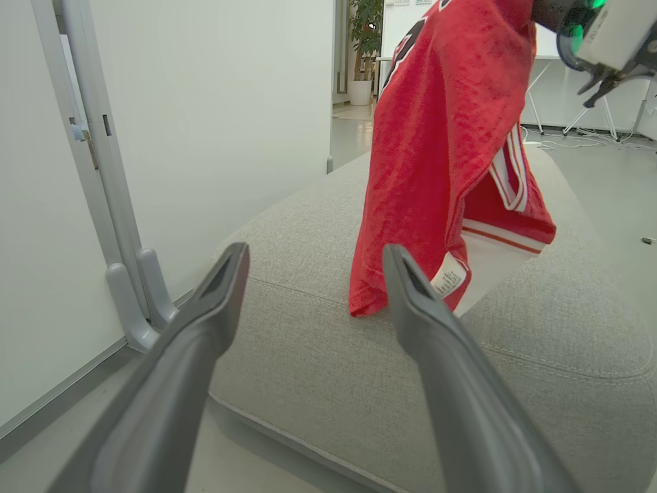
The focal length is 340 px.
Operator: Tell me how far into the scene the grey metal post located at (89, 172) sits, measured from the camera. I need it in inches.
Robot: about 20.0 inches
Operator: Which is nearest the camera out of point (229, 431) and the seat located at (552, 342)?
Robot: the seat located at (552, 342)
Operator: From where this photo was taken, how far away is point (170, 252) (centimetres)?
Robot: about 69.2 centimetres
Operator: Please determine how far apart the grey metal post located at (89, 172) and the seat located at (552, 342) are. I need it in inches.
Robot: about 25.6 inches
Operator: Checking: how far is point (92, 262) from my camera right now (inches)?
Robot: about 21.3 inches
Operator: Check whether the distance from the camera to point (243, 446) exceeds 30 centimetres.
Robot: yes
